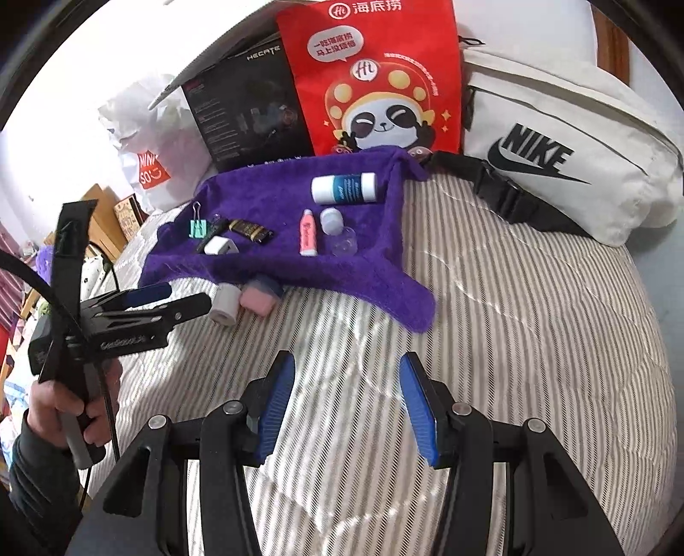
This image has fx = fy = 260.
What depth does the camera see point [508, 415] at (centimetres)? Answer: approx. 14.3 centimetres
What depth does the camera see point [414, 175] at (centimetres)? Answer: approx. 31.8 centimetres
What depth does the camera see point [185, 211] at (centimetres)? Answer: approx. 34.8 centimetres
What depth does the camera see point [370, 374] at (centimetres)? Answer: approx. 18.5 centimetres
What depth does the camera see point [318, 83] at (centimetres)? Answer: approx. 27.8 centimetres
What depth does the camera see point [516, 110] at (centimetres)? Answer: approx. 20.9 centimetres
